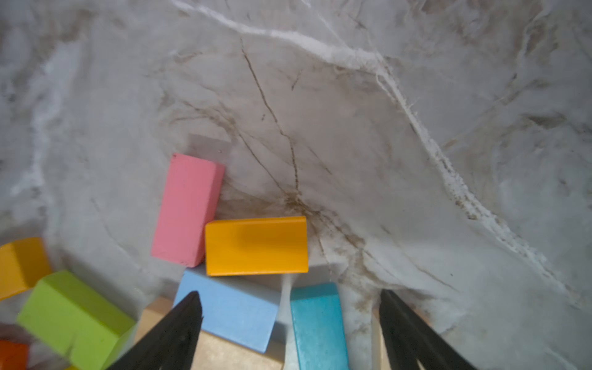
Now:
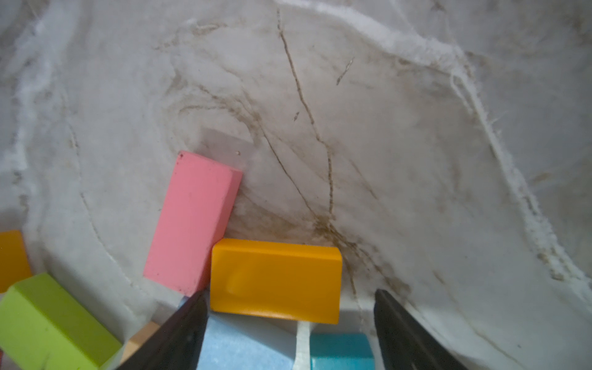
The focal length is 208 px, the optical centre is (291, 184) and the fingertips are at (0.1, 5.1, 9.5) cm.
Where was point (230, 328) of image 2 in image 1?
[225, 286]
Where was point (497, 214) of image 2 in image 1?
[422, 175]
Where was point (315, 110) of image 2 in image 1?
[277, 111]
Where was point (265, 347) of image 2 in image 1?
[254, 299]
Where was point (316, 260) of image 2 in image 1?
[285, 224]
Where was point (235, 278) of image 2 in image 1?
[225, 247]
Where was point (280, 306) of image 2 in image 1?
[263, 264]
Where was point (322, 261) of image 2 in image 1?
[291, 224]
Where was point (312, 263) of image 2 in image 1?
[283, 227]
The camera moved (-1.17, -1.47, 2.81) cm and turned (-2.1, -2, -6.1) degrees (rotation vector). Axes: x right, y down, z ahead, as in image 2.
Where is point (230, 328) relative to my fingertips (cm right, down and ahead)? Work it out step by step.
Same point in image 1: (225, 286)
Lens distortion: small
With the camera's turn undone = (225, 286) rotated by (2.1, 2, 6.1) degrees = (224, 269)
Parallax in y = 269 − 328 = -59 px
Pixels from centre = 269 − 184 = 85 px
Depth = (focal length × move down − pixels from centre × move ahead) / parallax = (208 × (-1.47) − 85 × 2.81) / (-59) = (-305.76 − 238.85) / (-59) = -544.61 / (-59) = 9.2 cm
Right of the camera ≈ -2.7 cm
Down from the camera ≈ 6.0 cm
Offset = (right, down, depth) − fingertips = (-2.7, 6.0, 9.2) − (0.1, 5.1, 9.5) = (-2.8, 0.9, -0.3) cm
Would the fingertips close on that exact spot? maybe
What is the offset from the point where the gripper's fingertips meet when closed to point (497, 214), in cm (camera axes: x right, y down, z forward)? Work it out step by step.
Same point in image 1: (422, 175)
Lens distortion: small
With the camera's turn undone = (422, 175) rotated by (2.1, 2, 6.1) degrees = (433, 182)
Parallax in x = 433 − 497 = -64 px
Pixels from centre = 433 − 291 = 142 px
Depth = (focal length × move right − pixels from centre × move ahead) / parallax = (208 × (-1.17) − 142 × 2.81) / (-64) = (-243.36 − 399.02) / (-64) = -642.38 / (-64) = 10.0 cm
Right of the camera = (x − centre x) × depth / focal length = (497 − 291) × 10.0 / 208 = 9.9 cm
Down from the camera = (y − centre y) × depth / focal length = (214 − 184) × 10.0 / 208 = 1.4 cm
Offset = (right, down, depth) − fingertips = (9.9, 1.4, 10.0) − (0.1, 5.1, 9.5) = (9.8, -3.7, 0.5) cm
Would the fingertips close on that exact spot? no
